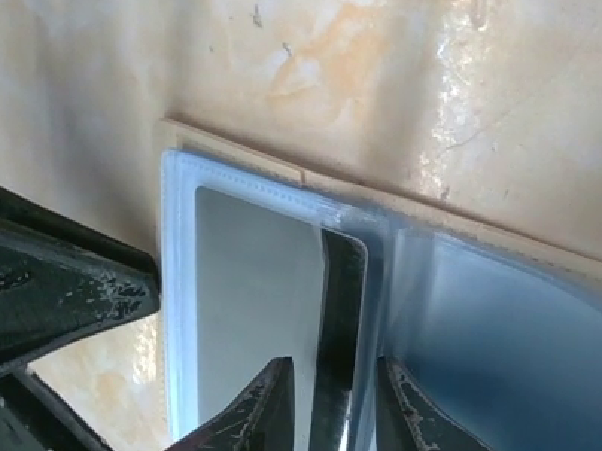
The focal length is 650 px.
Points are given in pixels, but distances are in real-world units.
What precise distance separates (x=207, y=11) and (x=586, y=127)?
99 mm

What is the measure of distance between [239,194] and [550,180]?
0.076 metres

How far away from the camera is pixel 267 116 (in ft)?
0.525

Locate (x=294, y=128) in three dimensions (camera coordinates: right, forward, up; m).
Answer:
(-0.001, 0.155, 0.022)

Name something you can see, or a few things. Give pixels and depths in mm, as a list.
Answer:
- dark credit card (338,337): 149 mm

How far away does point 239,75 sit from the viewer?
164 mm

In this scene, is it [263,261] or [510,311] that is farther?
[263,261]

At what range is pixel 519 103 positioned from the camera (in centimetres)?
11.6

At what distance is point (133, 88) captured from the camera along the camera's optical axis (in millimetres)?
195

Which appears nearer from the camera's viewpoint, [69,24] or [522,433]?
[522,433]

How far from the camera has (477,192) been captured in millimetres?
125

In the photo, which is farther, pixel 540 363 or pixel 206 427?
pixel 540 363

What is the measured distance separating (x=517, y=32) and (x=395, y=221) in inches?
1.76

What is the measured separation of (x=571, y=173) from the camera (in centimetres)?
11.2

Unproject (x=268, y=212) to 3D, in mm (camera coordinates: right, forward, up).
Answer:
(-7, 156, 3)

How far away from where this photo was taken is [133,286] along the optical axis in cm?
18.9

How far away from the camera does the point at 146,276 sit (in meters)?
0.191

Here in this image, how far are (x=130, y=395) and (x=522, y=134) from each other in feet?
0.580
